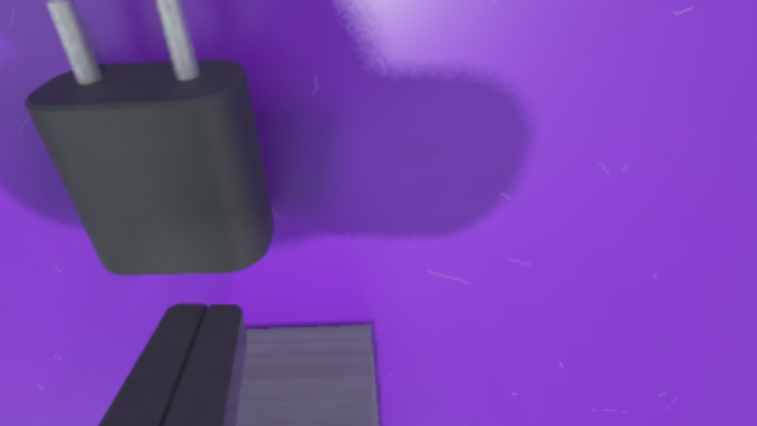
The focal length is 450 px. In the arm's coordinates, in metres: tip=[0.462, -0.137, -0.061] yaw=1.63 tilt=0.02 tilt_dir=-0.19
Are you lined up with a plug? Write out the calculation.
Plug: at (157, 152)
Going straight down, the gripper lands at: (246, 213)
Offset right in the picture ≈ -0.007 m
Offset up in the picture ≈ 0.031 m
Picture right, in the arm's axes = (cos(yaw), sin(yaw)) = (cos(1.63), sin(1.63)) = (-0.059, 0.998)
Picture up, in the arm's axes = (-sin(yaw), cos(yaw)) = (-0.998, -0.059)
Move = offset right × picture right + offset up × picture up = -0.007 × (-0.059, 0.998) + 0.031 × (-0.998, -0.059) = (-0.031, -0.009) m
New position = tip + move = (0.462, -0.137) + (-0.031, -0.009) = (0.431, -0.146) m
Distance to move = √((-0.031)² + (-0.009)²) = 0.032 m
Lined up (within 0.02 m)? 0.032 ≥ 0.02, so no
